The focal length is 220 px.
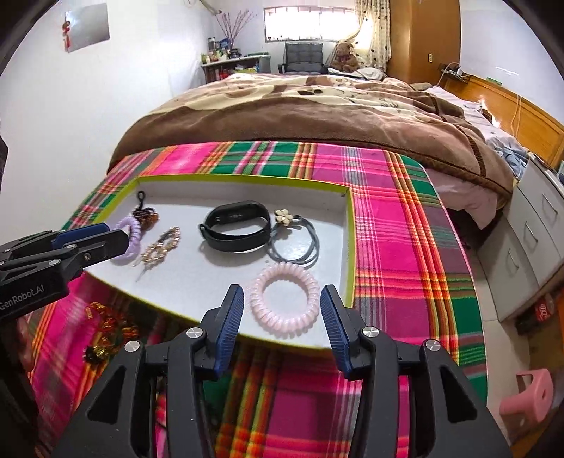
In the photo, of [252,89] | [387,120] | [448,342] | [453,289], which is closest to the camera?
[448,342]

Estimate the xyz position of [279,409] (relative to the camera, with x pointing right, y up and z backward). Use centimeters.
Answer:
(-0.1, -11.0, -10.6)

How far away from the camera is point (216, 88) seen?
2.960 ft

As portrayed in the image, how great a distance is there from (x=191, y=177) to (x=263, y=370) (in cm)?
21.4

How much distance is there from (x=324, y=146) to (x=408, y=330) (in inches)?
11.63

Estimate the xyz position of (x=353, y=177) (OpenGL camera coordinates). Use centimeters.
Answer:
(9.6, 7.6, -26.5)

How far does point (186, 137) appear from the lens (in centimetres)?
61.8

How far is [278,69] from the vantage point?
2020 mm

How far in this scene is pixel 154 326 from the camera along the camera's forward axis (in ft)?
0.478

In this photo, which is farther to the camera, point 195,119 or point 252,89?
point 252,89

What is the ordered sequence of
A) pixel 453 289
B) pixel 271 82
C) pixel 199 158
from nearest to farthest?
pixel 453 289, pixel 199 158, pixel 271 82

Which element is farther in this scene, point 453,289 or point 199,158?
point 199,158

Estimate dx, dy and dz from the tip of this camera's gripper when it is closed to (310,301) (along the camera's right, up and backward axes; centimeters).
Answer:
(2.1, -1.1, -2.3)

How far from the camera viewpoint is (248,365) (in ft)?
0.418

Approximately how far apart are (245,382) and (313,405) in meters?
0.047

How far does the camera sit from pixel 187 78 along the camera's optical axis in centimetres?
171.6

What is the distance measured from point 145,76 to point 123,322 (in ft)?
6.699

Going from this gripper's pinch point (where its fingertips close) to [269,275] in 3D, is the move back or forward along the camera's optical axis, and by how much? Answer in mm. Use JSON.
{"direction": "forward", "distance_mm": 38}

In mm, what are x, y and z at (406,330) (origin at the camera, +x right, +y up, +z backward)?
(95, -71, -133)

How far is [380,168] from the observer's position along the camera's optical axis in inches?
11.05

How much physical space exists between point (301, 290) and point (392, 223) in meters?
0.125

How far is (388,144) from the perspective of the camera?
55.0 centimetres

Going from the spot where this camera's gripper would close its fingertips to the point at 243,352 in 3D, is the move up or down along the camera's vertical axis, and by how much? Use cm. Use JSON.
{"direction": "down", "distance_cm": 4.4}

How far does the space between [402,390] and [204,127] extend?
0.770 meters

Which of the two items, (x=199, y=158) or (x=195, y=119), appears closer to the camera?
(x=199, y=158)

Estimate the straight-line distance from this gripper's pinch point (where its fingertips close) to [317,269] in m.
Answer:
0.056

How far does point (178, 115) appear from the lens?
0.676 meters
